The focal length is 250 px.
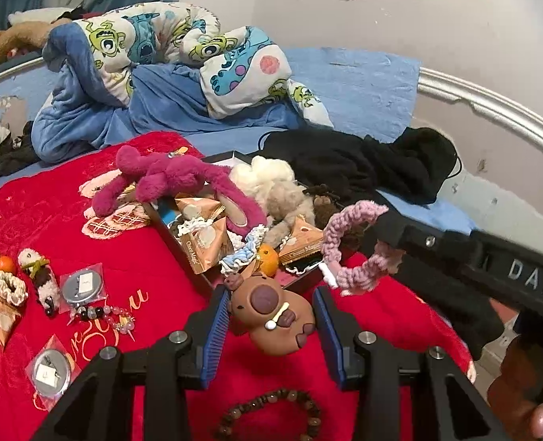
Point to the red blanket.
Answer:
[52,210]

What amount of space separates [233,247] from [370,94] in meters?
0.828

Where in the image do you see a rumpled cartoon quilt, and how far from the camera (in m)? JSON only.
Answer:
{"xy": [175, 43], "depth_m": 0.844}

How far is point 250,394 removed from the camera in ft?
0.507

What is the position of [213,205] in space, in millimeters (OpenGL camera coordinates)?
(-71, 18, -292)

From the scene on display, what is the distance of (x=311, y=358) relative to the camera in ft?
0.612

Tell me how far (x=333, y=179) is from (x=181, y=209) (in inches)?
9.91

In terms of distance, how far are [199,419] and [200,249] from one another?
0.496ft

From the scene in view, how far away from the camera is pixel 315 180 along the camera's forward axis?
0.423 metres

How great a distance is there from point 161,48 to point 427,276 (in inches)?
50.18

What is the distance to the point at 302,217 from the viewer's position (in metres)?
0.279

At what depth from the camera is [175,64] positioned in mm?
879

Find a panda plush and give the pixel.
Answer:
(42, 277)

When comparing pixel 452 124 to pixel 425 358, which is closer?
pixel 425 358

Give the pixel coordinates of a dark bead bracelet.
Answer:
(270,395)

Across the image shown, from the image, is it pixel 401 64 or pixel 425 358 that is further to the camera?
pixel 401 64

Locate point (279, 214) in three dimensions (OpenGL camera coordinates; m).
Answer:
(0.010, 0.007, -0.303)

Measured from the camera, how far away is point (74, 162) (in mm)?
518

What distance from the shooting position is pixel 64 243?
265 millimetres

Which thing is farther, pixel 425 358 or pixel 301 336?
pixel 301 336

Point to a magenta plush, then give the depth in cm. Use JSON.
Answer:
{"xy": [167, 182], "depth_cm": 30.5}

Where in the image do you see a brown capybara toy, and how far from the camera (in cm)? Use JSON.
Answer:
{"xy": [270, 313], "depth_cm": 10.0}

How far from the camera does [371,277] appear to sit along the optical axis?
139 mm
